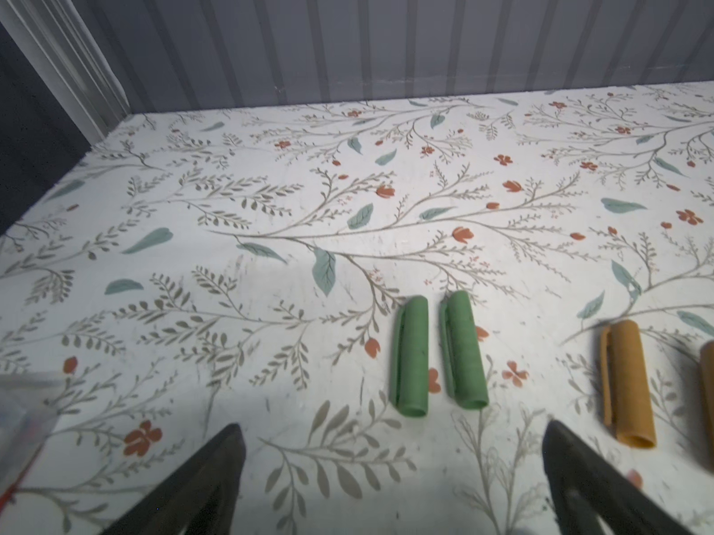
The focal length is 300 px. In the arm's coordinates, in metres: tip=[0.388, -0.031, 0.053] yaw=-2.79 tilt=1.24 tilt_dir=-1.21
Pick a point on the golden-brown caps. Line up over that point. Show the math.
Golden-brown caps: at (628, 384)
Where the gripper would land: (393, 470)
Gap right in the image ≈ 0.104 m
Gap up in the image ≈ 0.029 m
Image right, in the arm's axes = (cos(yaw), sin(yaw)) = (cos(-2.79), sin(-2.79)) = (-0.939, -0.344)
Image up, in the arm's axes = (-sin(yaw), cos(yaw)) = (0.344, -0.939)
Move = gap right * image right + gap up * image up = 0.104 * (-0.939, -0.344) + 0.029 * (0.344, -0.939) = (-0.088, -0.063) m
Goal = tip + move = (0.388, -0.031) + (-0.088, -0.063) = (0.300, -0.094) m
Length of the move = sqrt((-0.088)^2 + (-0.063)^2) = 0.108 m
Lined up before the move (within 0.02 m)? 0.108 >= 0.02, so no
